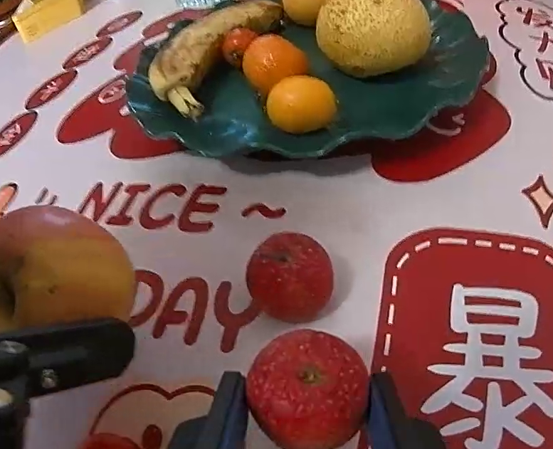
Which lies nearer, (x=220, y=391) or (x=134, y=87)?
(x=220, y=391)

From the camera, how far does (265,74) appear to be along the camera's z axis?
23.0 centimetres

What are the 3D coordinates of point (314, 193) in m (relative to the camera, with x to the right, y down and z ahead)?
(0.018, -0.015, 0.206)

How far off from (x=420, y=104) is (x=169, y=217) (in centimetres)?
14.1

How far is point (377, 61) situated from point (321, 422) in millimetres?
199

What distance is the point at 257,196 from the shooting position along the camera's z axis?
211 mm

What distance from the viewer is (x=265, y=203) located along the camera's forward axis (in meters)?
0.207

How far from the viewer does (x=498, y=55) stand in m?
0.272

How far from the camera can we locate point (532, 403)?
12.4 cm

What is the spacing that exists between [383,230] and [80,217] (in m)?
0.122

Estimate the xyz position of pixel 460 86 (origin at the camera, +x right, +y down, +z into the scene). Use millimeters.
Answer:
(97, -76, 210)

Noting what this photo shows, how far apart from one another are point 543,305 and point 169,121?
0.209m

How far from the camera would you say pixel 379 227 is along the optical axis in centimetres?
18.6

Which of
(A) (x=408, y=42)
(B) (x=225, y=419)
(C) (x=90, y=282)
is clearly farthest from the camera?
(A) (x=408, y=42)

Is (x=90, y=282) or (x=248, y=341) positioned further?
(x=248, y=341)

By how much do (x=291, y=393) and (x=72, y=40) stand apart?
49.9 centimetres

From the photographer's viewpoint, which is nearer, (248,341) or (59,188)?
(248,341)

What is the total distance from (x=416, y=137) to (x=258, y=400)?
0.549 feet

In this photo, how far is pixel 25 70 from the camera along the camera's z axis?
1.392 feet

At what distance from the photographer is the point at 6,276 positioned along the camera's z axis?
0.113m

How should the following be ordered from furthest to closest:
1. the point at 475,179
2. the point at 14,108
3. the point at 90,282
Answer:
the point at 14,108 → the point at 475,179 → the point at 90,282

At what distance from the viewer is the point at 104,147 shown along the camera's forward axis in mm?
267

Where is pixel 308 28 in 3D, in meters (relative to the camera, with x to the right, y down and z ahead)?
(0.023, -0.153, 0.312)
